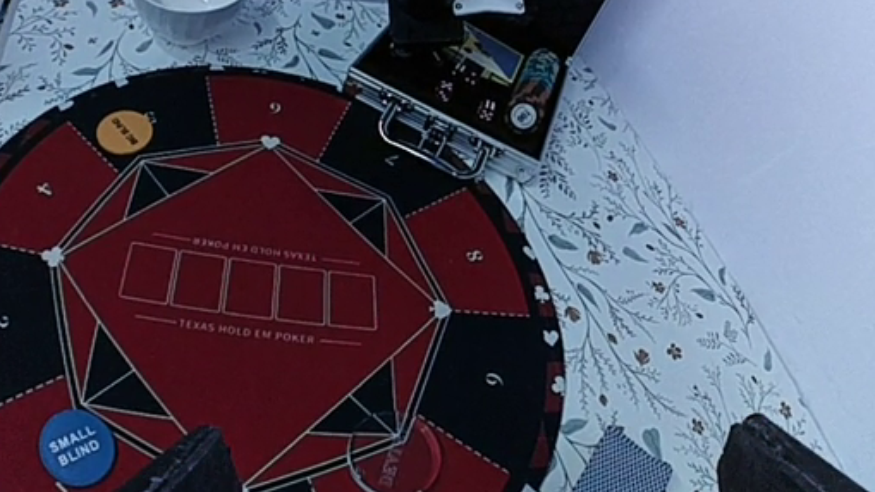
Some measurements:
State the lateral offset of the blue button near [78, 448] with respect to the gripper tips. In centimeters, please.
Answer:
23.1cm left.
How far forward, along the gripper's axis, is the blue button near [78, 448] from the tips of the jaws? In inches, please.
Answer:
Around 4.1in.
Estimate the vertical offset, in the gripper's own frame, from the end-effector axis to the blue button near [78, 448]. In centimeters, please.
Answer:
17.5cm down.
